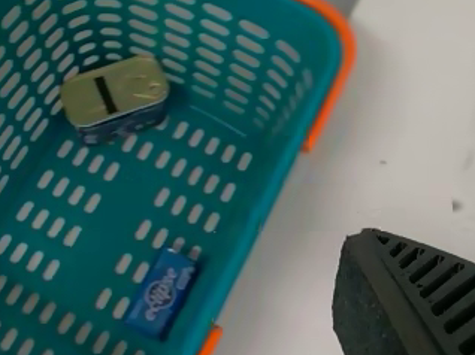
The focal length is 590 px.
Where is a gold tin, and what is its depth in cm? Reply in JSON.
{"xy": [115, 91], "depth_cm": 55.6}
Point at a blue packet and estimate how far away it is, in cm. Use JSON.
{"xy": [160, 293], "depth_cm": 51.4}
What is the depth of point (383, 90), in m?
0.454
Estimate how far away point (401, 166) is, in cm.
43.2
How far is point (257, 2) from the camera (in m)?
0.448
